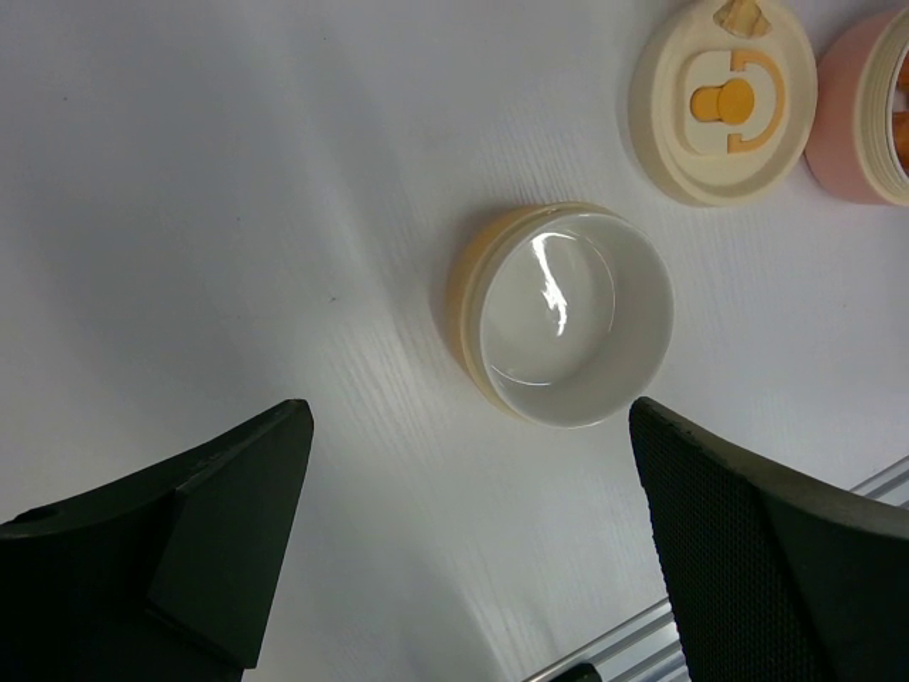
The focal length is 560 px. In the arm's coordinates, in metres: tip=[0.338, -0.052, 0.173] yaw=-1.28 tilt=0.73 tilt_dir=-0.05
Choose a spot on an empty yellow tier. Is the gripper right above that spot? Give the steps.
Empty yellow tier: at (568, 313)
Spot straight below the gripper: (384, 324)
Gap right in the picture ≈ 0.105 m
Gap up in the picture ≈ 0.002 m
Picture right, in the arm's axes = (cos(yaw), sin(yaw)) = (cos(-1.28), sin(-1.28)) = (0.287, -0.958)
Picture up, in the arm's axes = (-sin(yaw), cos(yaw)) = (0.958, 0.287)
Move = gap right * picture right + gap up * picture up = 0.105 * (0.287, -0.958) + 0.002 * (0.958, 0.287) = (0.032, -0.100) m
Goal = tip + move = (0.338, -0.052) + (0.032, -0.100) = (0.370, -0.152) m
Distance to move = sqrt(0.032^2 + (-0.100)^2) = 0.105 m
Lined up (within 0.02 m)? 0.105 >= 0.02, so no
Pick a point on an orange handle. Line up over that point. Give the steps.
Orange handle: at (725, 100)
Spot straight below the gripper: (384, 324)
Gap right in the picture ≈ 0.193 m
Gap up in the picture ≈ 0.120 m
Picture right, in the arm's axes = (cos(yaw), sin(yaw)) = (cos(-1.28), sin(-1.28)) = (0.287, -0.958)
Picture up, in the arm's axes = (-sin(yaw), cos(yaw)) = (0.958, 0.287)
Move = gap right * picture right + gap up * picture up = 0.193 * (0.287, -0.958) + 0.120 * (0.958, 0.287) = (0.170, -0.150) m
Goal = tip + move = (0.338, -0.052) + (0.170, -0.150) = (0.508, -0.202) m
Distance to move = sqrt(0.170^2 + (-0.150)^2) = 0.227 m
Lined up to begin with (within 0.02 m)? 0.227 >= 0.02, so no
